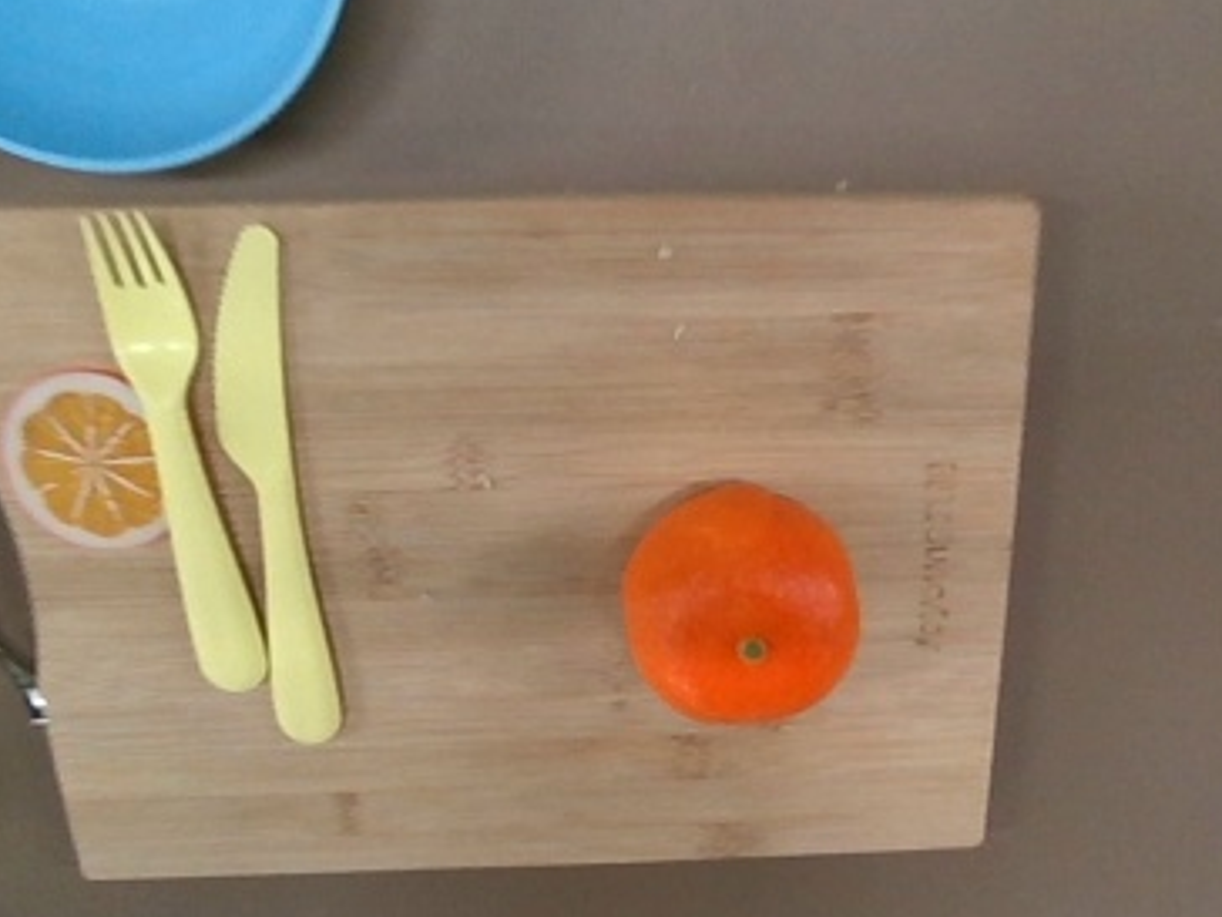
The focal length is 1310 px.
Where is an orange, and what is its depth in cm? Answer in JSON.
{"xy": [736, 586], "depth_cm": 38.0}
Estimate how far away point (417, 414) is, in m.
0.409
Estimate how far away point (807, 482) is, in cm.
42.7
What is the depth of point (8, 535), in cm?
42.3
